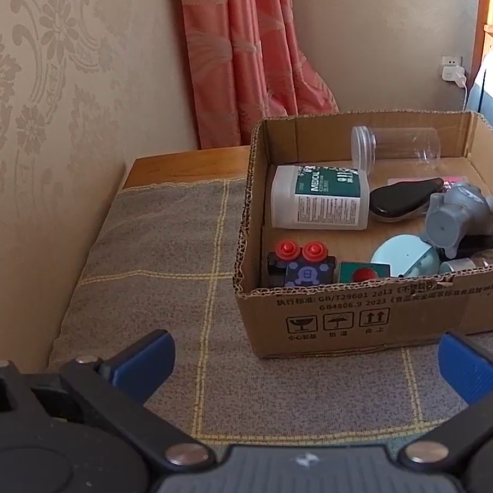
Prompt: Assuming grippers parked at each side edge of the image and the closer one picks things up, will the left gripper pick up the cardboard box at <410, 310>?
Response: no

Prompt: Is it a mistake to try to cover the white bottle at <309, 197> with a cloth cut exactly to the outline of the cardboard box at <410, 310>?
Response: no

Prompt: Suppose a drawer is sized exactly for the white bottle at <309, 197>. Could the cardboard box at <410, 310> go in it?
Response: no

